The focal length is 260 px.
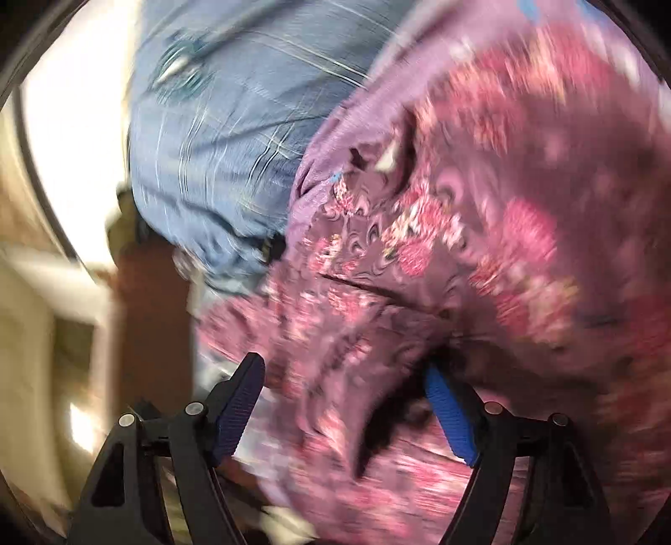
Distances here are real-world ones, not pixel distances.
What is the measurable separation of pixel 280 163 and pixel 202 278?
0.443 m

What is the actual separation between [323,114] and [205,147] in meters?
0.222

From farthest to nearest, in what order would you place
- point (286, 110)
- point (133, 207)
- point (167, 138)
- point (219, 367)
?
1. point (133, 207)
2. point (219, 367)
3. point (167, 138)
4. point (286, 110)

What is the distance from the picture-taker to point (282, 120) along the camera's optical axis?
294 mm

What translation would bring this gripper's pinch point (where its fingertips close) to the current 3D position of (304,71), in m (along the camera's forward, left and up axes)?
(0.100, 0.043, 0.297)

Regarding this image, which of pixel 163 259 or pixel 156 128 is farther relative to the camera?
pixel 163 259

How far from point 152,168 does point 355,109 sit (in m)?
0.476

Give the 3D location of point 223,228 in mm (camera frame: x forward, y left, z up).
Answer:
(505, 247, 124)

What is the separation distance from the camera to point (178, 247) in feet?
2.535

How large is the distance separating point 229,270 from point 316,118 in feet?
1.355

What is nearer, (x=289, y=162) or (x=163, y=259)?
(x=289, y=162)

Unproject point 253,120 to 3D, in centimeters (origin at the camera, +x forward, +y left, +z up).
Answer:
(30.0, 12.3, 23.8)

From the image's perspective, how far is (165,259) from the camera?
0.755 meters

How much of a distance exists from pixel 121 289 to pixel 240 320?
0.554m

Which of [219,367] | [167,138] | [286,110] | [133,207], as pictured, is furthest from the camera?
[133,207]

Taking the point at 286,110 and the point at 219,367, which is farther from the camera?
the point at 219,367

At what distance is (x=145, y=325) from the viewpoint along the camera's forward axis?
25.77 inches

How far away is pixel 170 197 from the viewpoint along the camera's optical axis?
1.565 ft

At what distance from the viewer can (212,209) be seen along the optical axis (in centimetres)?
48.0

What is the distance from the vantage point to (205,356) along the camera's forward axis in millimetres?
530

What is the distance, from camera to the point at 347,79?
0.230 metres

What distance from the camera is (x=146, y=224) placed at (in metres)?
0.700

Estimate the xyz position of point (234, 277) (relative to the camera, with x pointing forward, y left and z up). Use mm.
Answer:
(558, 239, 20)

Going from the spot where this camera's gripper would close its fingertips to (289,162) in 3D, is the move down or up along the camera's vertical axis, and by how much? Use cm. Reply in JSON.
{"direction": "up", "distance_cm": 22.1}

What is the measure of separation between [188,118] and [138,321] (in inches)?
25.81

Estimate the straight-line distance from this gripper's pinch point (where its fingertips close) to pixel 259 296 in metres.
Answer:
0.349
